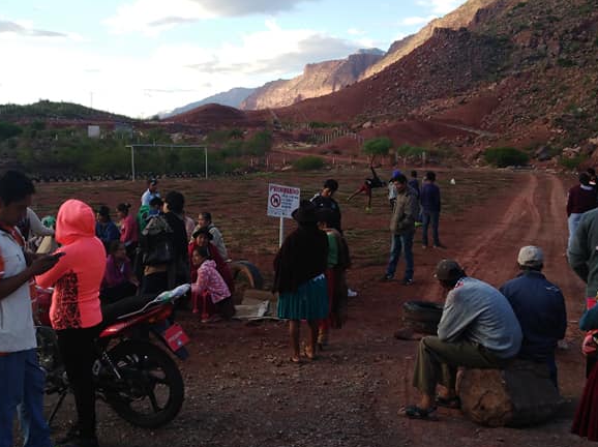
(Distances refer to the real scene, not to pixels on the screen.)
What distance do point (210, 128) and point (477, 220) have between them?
6174 centimetres

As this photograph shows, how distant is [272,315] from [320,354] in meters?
1.66

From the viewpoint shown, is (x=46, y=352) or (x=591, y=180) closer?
(x=46, y=352)

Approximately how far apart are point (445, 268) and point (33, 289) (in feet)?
13.4

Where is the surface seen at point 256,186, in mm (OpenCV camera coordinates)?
(-1949, -1655, 31090)

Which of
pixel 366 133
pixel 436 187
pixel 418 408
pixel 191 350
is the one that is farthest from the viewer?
pixel 366 133

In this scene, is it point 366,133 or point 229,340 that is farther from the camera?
point 366,133

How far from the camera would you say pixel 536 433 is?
520 cm

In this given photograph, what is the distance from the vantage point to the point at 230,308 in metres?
8.79

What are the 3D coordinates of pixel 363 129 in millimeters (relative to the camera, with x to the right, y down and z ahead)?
(6509, -9525, 71006)

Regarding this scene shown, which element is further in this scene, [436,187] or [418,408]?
[436,187]

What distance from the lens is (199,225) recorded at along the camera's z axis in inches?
358

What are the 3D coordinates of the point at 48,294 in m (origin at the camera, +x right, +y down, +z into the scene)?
(-2.52, 0.71, 6.78)

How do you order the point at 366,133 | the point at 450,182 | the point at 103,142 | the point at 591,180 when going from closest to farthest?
the point at 591,180, the point at 450,182, the point at 103,142, the point at 366,133

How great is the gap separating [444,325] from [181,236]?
148 inches

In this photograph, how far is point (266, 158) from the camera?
51126 mm

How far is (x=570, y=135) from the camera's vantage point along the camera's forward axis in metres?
50.4

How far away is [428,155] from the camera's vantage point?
52.6 metres

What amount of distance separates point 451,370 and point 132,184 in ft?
94.6

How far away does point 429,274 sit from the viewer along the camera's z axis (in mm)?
11902

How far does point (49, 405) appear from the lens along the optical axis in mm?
5593

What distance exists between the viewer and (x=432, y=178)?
13.9 metres

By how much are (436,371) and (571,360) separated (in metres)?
2.36
